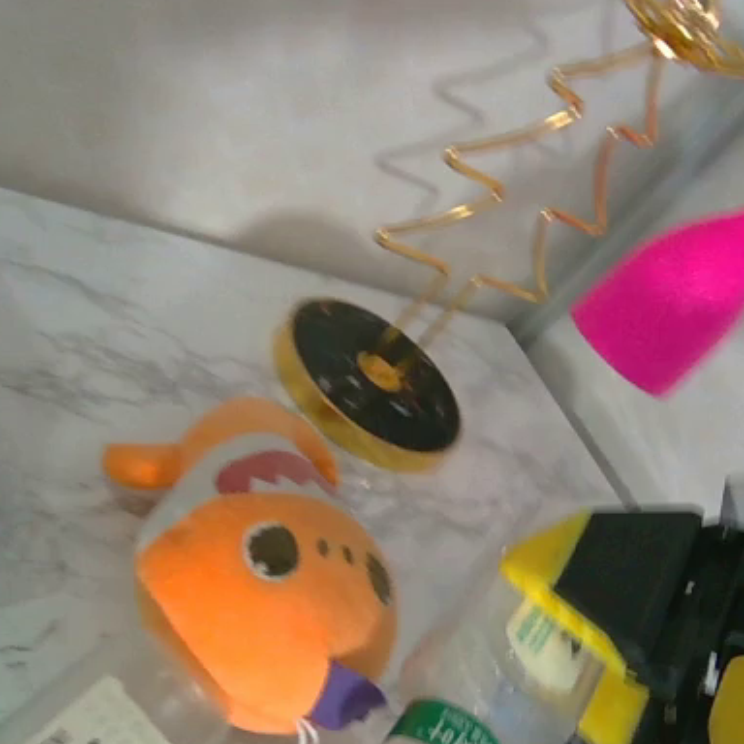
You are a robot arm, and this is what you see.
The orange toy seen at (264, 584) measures 91 millimeters across.
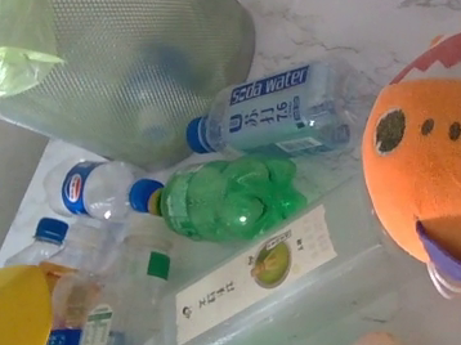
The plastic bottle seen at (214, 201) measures 57 millimeters across.
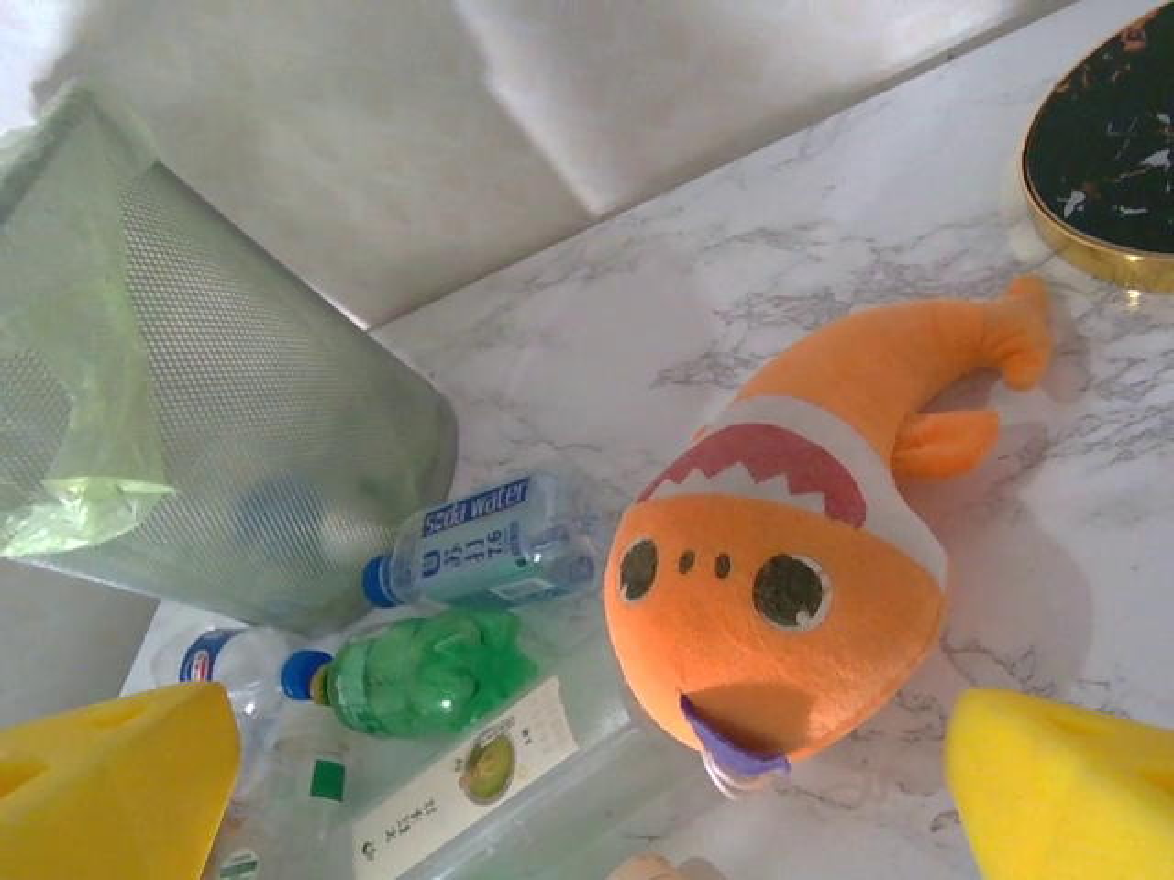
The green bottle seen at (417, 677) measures 57 millimeters across.
